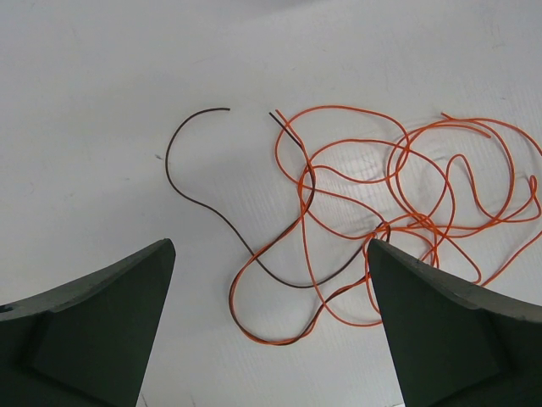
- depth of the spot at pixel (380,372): 29 centimetres
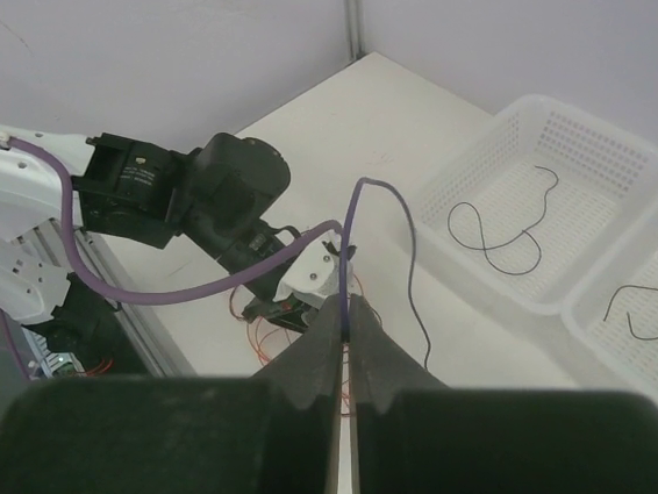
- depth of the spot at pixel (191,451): 3 centimetres
